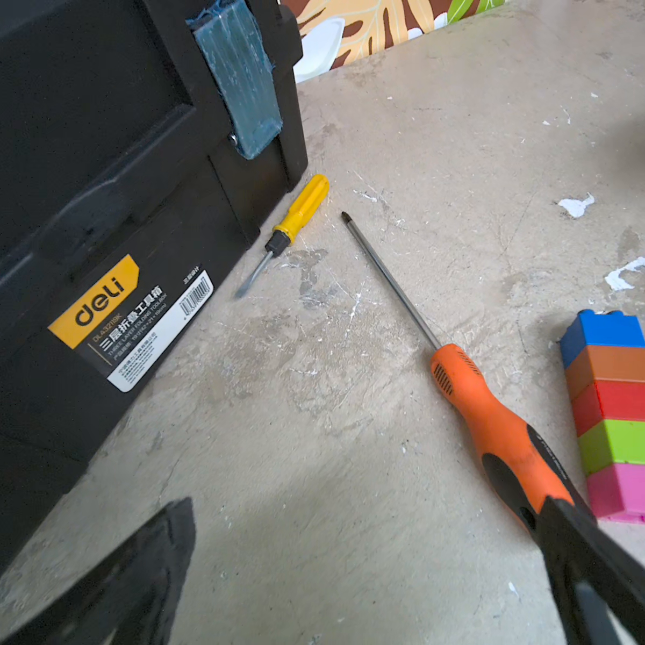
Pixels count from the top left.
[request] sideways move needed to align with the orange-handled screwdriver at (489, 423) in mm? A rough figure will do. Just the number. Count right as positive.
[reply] +61
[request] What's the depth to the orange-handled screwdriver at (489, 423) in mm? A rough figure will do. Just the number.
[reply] 184
